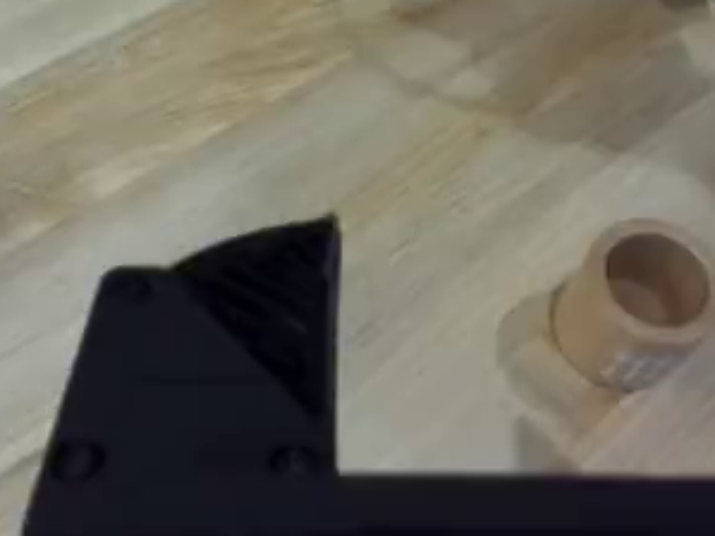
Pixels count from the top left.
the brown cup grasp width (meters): 0.076
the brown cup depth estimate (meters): 0.358
